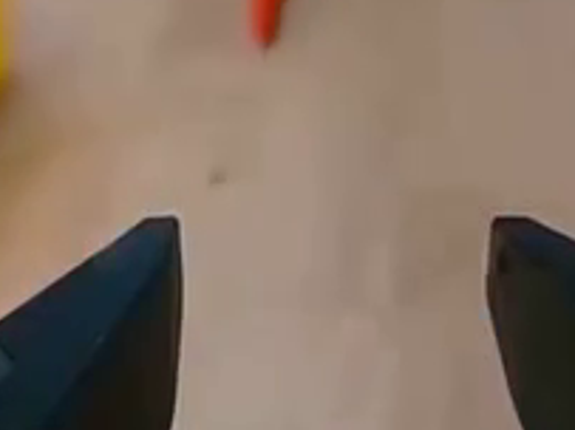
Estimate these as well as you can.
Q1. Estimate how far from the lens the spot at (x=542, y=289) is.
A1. Along the camera's viewing axis, the spot at (x=542, y=289) is 9.8 centimetres out.

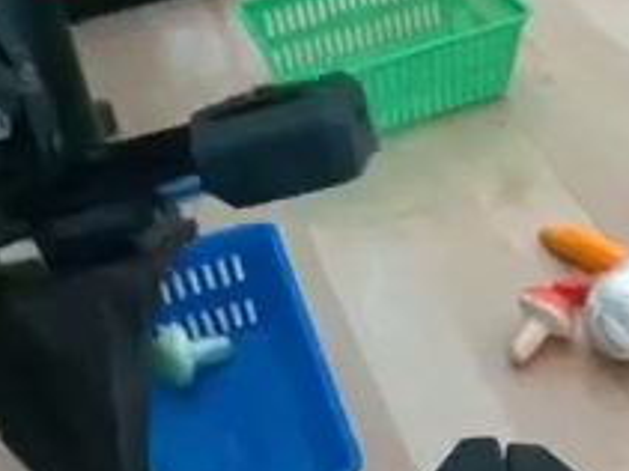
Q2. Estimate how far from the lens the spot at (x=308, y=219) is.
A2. Along the camera's viewing axis, the spot at (x=308, y=219) is 53.7 centimetres out.

